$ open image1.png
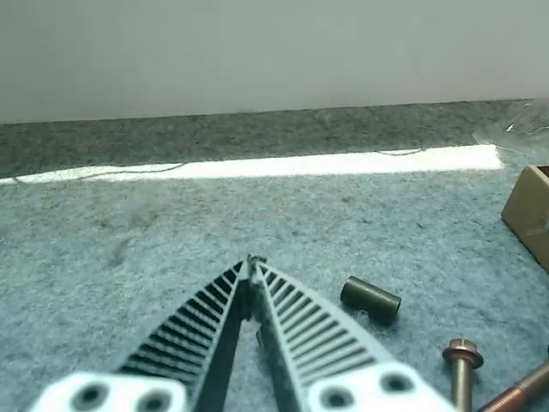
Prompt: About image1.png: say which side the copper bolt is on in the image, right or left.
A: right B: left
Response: A

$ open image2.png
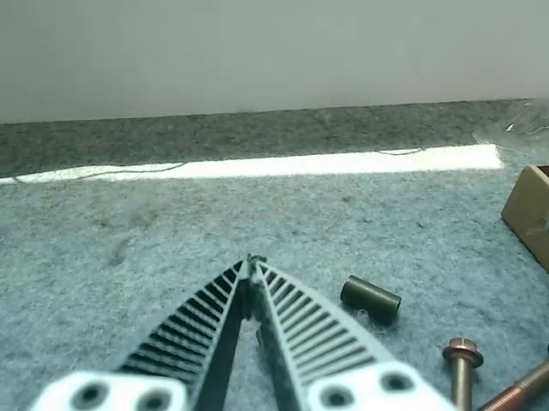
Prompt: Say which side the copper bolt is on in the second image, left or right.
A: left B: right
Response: B

